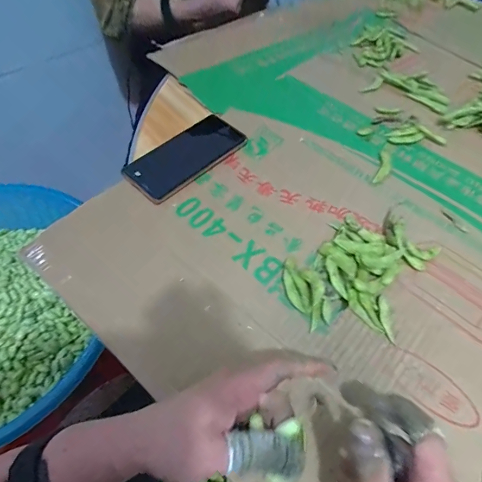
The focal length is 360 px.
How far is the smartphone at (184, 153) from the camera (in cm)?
48.7
